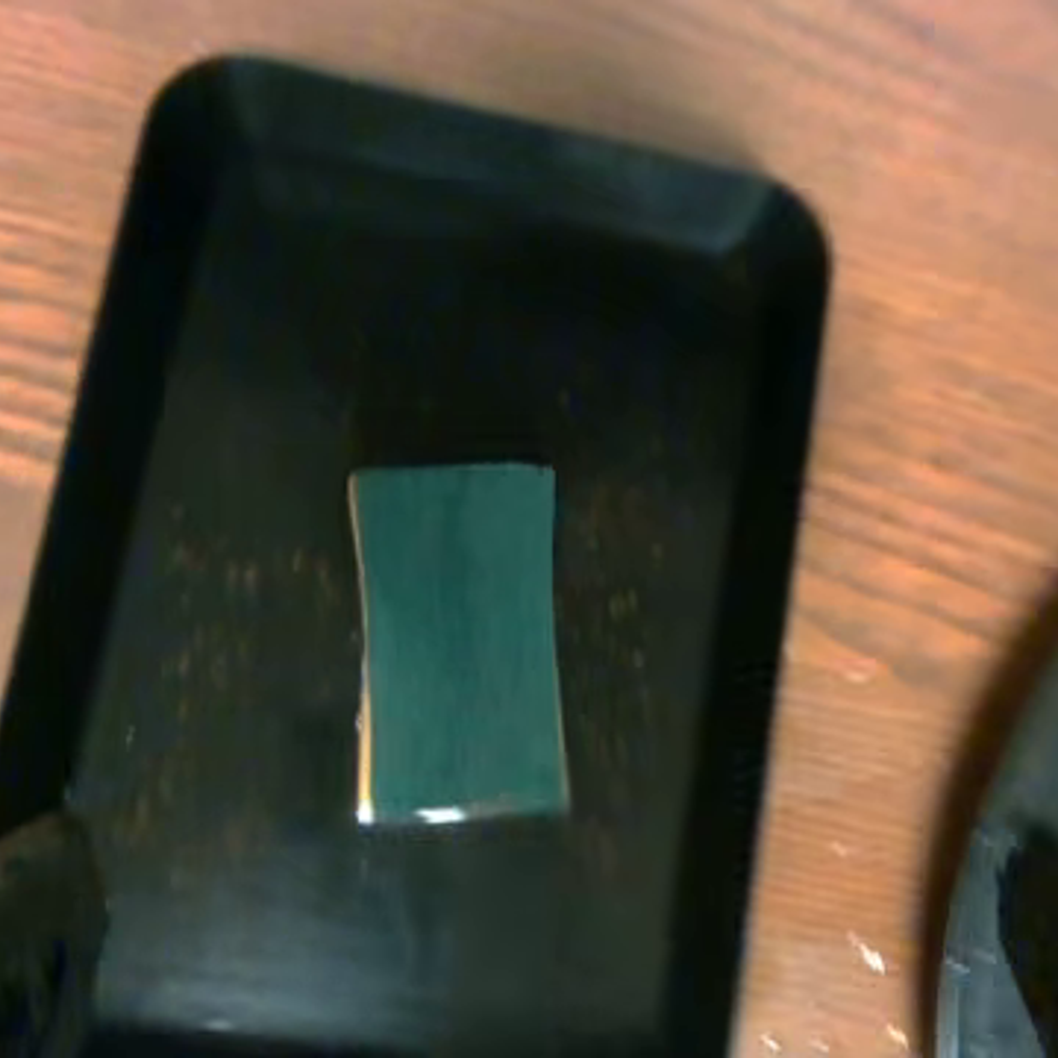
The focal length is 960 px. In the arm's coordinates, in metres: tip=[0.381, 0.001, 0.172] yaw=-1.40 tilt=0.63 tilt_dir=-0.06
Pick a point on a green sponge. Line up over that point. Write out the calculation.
Green sponge: at (459, 639)
Spot straight below the gripper: (452, 757)
Error right in the picture: about 0.001 m
Error up in the picture: about 0.029 m
Picture right, in the arm's axes = (cos(yaw), sin(yaw)) = (cos(-1.40), sin(-1.40)) = (0.170, -0.985)
Picture up, in the arm's axes = (-sin(yaw), cos(yaw)) = (0.985, 0.170)
Move = error right * picture right + error up * picture up = 0.001 * (0.170, -0.985) + 0.029 * (0.985, 0.170) = (0.029, 0.004) m
Target = tip + move = (0.381, 0.001) + (0.029, 0.004) = (0.410, 0.005) m
Length of the move = sqrt(0.029^2 + 0.004^2) = 0.029 m
Lined up before moving (within 0.02 m)? 0.029 >= 0.02, so no
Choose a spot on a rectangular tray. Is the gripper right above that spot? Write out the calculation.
Rectangular tray: at (724, 383)
Spot straight below the gripper: (452, 757)
Error right in the picture: about 0.084 m
Error up in the picture: about 0.111 m
Picture right, in the arm's axes = (cos(yaw), sin(yaw)) = (cos(-1.40), sin(-1.40)) = (0.170, -0.985)
Picture up, in the arm's axes = (-sin(yaw), cos(yaw)) = (0.985, 0.170)
Move = error right * picture right + error up * picture up = 0.084 * (0.170, -0.985) + 0.111 * (0.985, 0.170) = (0.124, -0.064) m
Target = tip + move = (0.381, 0.001) + (0.124, -0.064) = (0.505, -0.063) m
Length of the move = sqrt(0.124^2 + (-0.064)^2) = 0.140 m
Lined up (within 0.02 m)? 0.140 >= 0.02, so no
